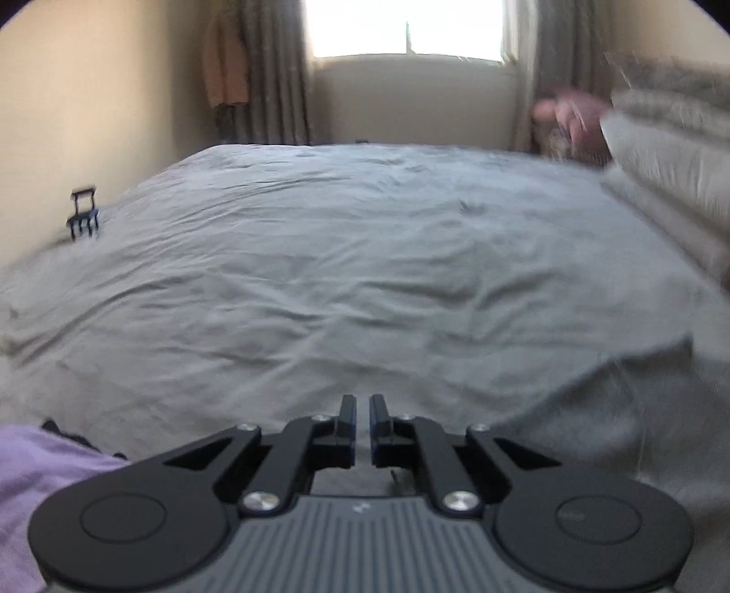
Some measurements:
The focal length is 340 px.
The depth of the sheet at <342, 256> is 15.3 in.
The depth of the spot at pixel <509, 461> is 2.8 in.
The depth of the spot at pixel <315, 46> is 64.9 in.
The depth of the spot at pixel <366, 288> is 13.2 in.
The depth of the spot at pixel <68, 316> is 10.3 in.
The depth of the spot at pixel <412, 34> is 63.8 in.
